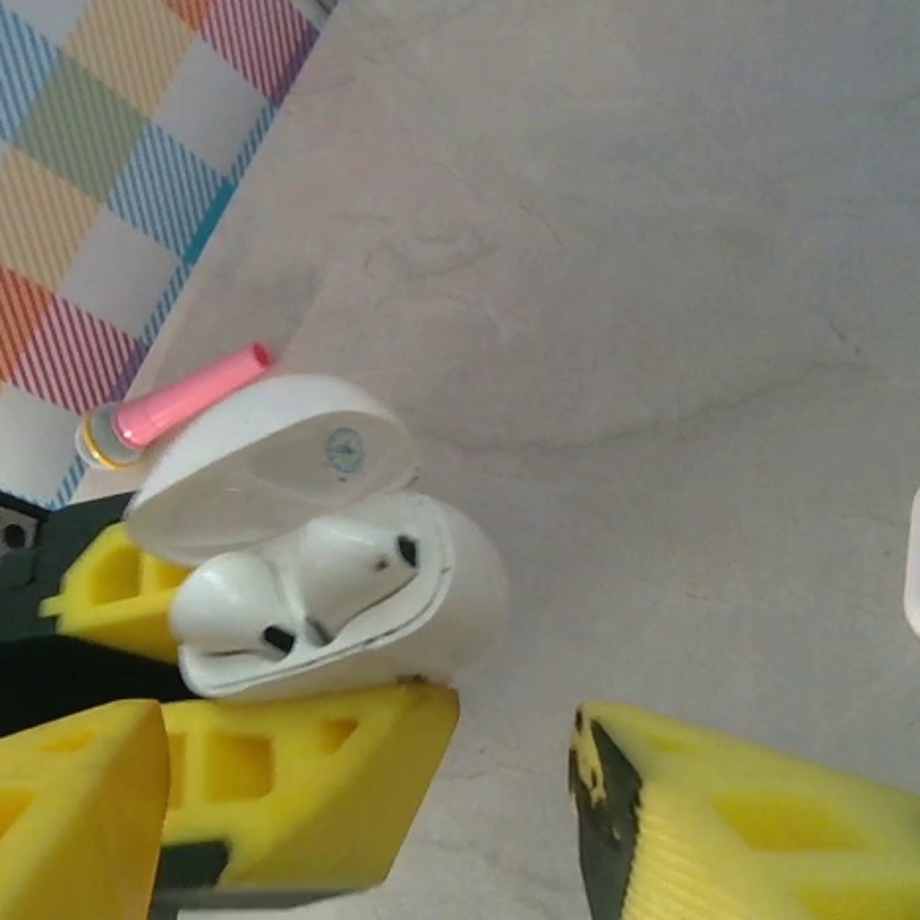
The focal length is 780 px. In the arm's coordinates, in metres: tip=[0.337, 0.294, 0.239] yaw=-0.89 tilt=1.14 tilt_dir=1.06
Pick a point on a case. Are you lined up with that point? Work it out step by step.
Case: pixel (456, 595)
Where the gripper would land if it went straight down: (815, 845)
Gap right in the image ~ 0.012 m (measured parallel to the ground, though from here the point appears left of the landing spot)
Gap up in the image ~ 0.017 m
Image right, in the arm's axes = (cos(yaw), sin(yaw)) = (cos(-0.89), sin(-0.89)) = (0.629, -0.777)
Image up, in the arm's axes = (-sin(yaw), cos(yaw)) = (0.777, 0.629)
Move = gap right * image right + gap up * image up = 0.012 * (0.629, -0.777) + 0.017 * (0.777, 0.629) = (0.021, 0.001) m
Goal = tip + move = (0.337, 0.294) + (0.021, 0.001) = (0.358, 0.295) m
Distance to move = sqrt(0.021**2 + 0.001**2) = 0.021 m
Lined up (within 0.02 m)? 0.021 >= 0.02, so no
